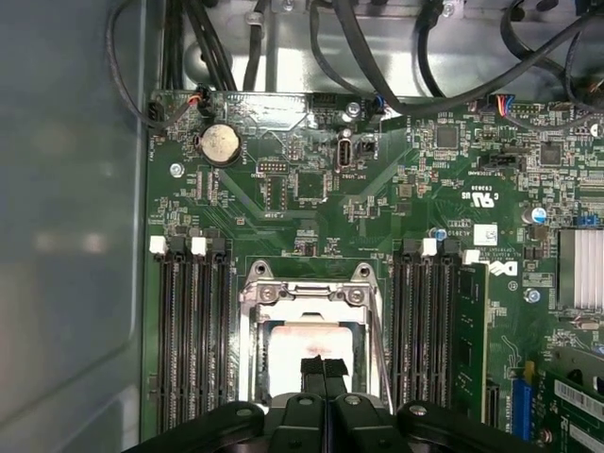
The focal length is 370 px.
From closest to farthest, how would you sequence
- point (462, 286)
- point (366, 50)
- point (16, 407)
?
1. point (16, 407)
2. point (366, 50)
3. point (462, 286)

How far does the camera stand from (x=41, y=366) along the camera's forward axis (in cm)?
12.5

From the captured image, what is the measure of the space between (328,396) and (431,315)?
10.0 cm

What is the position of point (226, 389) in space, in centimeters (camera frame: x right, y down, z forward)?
(-4.1, 8.5, 20.1)

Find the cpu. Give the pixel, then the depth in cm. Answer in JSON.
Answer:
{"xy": [290, 344], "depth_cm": 19.5}

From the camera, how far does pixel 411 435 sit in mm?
108

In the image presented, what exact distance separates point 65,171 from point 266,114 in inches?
4.11

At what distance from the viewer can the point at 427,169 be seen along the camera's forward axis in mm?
205

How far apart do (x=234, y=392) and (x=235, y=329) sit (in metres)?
0.034

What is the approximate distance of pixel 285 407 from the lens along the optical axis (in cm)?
11.3

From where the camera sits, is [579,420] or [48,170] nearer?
[48,170]

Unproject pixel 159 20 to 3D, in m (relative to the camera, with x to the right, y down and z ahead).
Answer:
(-0.083, -0.123, 0.215)

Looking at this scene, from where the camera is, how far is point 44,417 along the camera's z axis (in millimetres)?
128

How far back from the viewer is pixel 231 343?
201 millimetres

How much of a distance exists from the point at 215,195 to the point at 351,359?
11.3 cm

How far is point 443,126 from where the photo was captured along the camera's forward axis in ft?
0.673

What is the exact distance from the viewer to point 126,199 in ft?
0.613

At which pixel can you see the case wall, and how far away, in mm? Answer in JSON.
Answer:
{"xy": [66, 236], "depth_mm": 138}

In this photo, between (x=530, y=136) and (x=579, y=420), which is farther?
(x=530, y=136)
